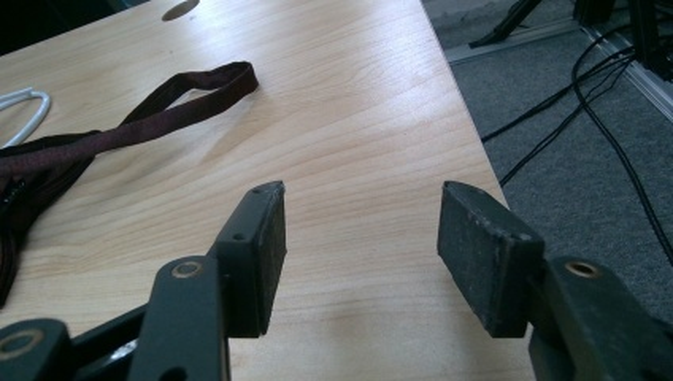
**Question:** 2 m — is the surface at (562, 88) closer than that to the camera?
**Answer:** Yes

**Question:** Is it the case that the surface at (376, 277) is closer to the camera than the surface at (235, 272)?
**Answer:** No

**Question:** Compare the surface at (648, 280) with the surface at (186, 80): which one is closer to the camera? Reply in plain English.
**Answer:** The surface at (186, 80) is closest.

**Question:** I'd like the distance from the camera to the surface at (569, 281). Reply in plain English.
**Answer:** Roughly 0.063 m from the viewpoint.

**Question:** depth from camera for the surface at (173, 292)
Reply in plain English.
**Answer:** Maybe 0.061 m.

